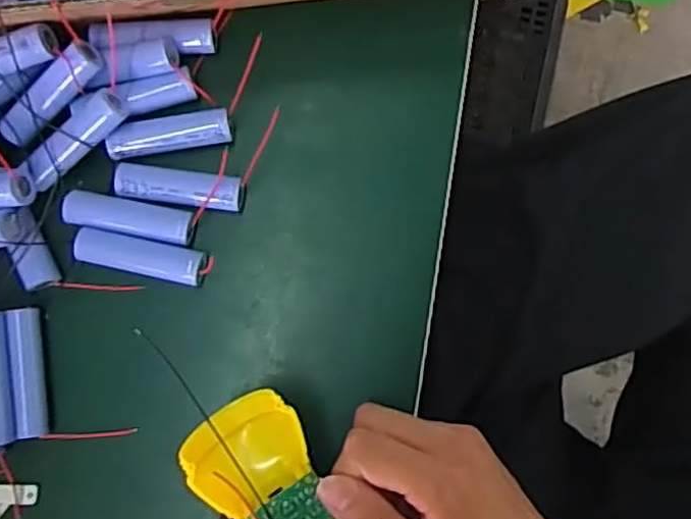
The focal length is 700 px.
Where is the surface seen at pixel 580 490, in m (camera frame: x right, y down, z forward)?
(0.169, 0.166, 0.498)

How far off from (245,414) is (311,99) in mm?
182

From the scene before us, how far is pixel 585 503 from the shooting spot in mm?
492

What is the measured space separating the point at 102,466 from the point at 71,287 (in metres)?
0.095

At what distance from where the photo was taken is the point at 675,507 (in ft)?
1.602

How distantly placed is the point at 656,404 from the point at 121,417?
398 mm

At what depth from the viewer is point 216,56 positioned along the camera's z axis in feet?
1.282

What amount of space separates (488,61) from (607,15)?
0.948 ft

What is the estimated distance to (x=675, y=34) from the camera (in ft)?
3.850

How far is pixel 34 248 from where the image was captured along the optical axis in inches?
14.21

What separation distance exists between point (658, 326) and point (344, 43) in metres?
0.270

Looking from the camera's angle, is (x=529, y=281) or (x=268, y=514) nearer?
(x=268, y=514)

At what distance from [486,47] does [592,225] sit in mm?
673

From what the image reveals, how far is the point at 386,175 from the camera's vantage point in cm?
41.1

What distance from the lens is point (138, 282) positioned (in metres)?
0.388

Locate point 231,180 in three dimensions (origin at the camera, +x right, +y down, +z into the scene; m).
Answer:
(-0.060, -0.042, 0.375)

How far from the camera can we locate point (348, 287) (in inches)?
16.38

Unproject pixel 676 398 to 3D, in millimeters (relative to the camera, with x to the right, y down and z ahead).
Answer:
(251, 105, 525)

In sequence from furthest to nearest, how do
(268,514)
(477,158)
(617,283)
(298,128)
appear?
(477,158) > (617,283) > (298,128) > (268,514)

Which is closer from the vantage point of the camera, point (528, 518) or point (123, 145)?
point (528, 518)

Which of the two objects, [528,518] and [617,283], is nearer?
[528,518]

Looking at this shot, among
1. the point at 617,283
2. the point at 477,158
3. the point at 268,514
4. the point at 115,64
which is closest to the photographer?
the point at 268,514

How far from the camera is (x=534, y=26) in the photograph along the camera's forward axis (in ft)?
3.383
